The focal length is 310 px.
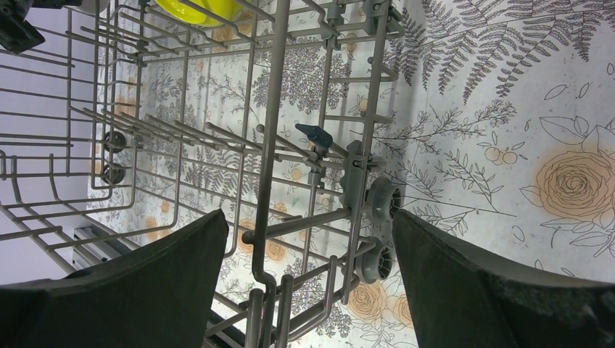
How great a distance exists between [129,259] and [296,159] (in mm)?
223

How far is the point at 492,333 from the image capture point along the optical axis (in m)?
0.067

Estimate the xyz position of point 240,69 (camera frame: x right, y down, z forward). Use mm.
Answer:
(-79, -122, 355)

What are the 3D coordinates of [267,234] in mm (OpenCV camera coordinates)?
(-18, 23, 128)

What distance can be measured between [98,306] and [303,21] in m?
0.301

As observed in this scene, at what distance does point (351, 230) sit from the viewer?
187 millimetres

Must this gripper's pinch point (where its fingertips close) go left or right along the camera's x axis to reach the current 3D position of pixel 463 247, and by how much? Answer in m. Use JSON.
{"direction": "right", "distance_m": 0.048}

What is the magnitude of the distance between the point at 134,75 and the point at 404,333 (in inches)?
20.72

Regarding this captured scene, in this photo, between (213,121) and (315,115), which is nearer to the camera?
(315,115)

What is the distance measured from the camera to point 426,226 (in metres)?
0.116

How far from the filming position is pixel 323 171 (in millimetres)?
251

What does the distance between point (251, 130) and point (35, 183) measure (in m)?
0.531

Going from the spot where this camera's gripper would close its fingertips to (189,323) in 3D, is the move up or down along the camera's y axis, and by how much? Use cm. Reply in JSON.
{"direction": "down", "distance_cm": 3.1}

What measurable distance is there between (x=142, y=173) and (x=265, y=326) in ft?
1.449

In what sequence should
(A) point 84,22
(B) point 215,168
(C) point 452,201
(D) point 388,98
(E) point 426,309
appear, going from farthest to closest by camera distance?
(A) point 84,22
(B) point 215,168
(D) point 388,98
(C) point 452,201
(E) point 426,309

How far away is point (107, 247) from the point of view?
586 millimetres

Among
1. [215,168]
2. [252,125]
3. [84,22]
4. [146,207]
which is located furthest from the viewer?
[84,22]

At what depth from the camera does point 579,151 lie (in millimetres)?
185

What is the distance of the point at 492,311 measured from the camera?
67 millimetres

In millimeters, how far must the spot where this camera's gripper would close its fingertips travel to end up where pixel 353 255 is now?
55

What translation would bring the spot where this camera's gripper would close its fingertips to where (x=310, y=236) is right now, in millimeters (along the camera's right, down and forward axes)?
(0, 33, 125)

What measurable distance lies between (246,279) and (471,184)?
256mm

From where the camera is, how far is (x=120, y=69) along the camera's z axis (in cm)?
53.2

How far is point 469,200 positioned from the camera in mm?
220

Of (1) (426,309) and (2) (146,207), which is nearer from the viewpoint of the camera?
(1) (426,309)

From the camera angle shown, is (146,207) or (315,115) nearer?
(315,115)

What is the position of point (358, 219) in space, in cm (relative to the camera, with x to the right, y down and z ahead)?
(2.8, 2.4, 18.4)
